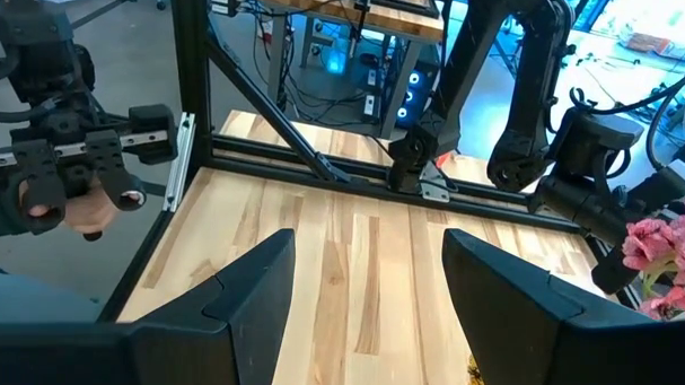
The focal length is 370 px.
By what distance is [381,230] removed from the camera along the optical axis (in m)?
0.616

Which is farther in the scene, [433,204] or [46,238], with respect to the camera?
[46,238]

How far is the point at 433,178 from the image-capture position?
0.690 metres

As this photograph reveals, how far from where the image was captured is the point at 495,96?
10.297ft

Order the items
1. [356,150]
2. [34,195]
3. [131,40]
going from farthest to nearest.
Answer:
[131,40]
[356,150]
[34,195]

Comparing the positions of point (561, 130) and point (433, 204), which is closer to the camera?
point (561, 130)

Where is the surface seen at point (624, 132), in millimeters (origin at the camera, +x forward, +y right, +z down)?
(377, 296, -63)

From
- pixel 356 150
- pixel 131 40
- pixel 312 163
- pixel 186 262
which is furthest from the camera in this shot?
pixel 131 40

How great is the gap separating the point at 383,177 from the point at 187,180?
348mm

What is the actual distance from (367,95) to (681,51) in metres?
3.890

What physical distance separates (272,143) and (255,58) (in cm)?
199.7

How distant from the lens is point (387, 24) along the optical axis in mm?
1421

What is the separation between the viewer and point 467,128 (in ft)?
8.641

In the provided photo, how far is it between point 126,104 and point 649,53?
4945mm

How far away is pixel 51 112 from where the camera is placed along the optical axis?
31.8 centimetres

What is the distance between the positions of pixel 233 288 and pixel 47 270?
164.9cm

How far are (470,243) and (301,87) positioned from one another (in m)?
2.459

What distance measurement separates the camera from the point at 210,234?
1.789ft

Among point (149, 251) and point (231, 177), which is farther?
point (231, 177)

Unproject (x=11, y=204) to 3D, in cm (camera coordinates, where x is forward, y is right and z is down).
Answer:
(31.5, -28.6, 1.1)

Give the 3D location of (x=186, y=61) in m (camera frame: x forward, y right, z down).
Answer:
(0.508, -0.218, -0.183)

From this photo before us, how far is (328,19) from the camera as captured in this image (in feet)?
4.719

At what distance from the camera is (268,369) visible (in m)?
0.079
